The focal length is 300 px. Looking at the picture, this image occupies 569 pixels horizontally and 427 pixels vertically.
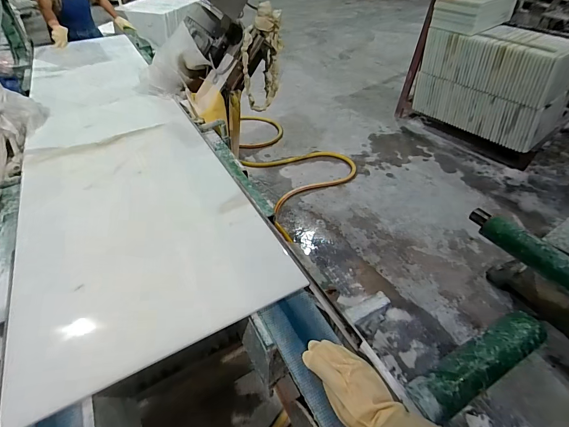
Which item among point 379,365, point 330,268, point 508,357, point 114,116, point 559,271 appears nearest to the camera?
point 379,365

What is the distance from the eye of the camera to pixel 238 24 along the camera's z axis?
50.38 inches

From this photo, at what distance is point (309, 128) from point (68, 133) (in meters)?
1.864

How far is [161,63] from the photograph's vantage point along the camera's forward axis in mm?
1309

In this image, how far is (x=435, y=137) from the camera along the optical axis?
262.7 centimetres

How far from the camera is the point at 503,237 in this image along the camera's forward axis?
39.99 inches

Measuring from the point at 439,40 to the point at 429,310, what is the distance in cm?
184.3

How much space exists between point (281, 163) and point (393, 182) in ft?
2.591

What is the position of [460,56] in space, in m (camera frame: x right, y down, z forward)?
(1.203, -1.089, 2.146)

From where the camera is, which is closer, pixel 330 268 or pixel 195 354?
pixel 195 354

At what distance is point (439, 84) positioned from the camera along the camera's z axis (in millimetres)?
2334

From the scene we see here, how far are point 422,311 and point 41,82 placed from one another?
2.194 metres

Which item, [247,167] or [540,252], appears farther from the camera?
[247,167]

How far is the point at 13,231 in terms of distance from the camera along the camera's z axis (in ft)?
2.562

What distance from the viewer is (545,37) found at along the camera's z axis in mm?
2105

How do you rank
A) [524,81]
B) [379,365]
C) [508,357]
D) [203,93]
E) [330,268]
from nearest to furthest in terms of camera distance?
[379,365] < [508,357] < [203,93] < [330,268] < [524,81]

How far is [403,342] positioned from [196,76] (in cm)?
154.8

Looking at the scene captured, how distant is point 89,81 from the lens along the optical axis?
1.459m

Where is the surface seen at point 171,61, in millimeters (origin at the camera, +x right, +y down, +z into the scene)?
(-512, -687, 1300)

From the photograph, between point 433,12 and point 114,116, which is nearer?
point 114,116

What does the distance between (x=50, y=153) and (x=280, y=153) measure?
61.08 inches

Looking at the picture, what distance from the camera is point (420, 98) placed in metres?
2.481

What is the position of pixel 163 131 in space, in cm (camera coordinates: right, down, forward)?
(-47.6, -32.3, 114.0)
